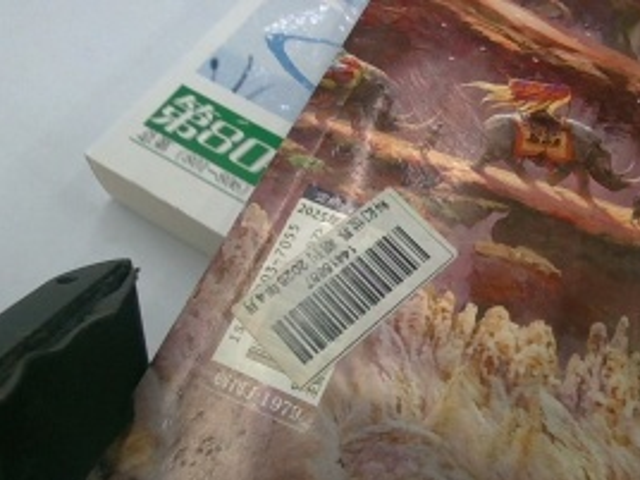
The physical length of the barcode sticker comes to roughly 3.7 cm.
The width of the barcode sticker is 1.8 cm.
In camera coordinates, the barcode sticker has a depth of 8.9 cm.
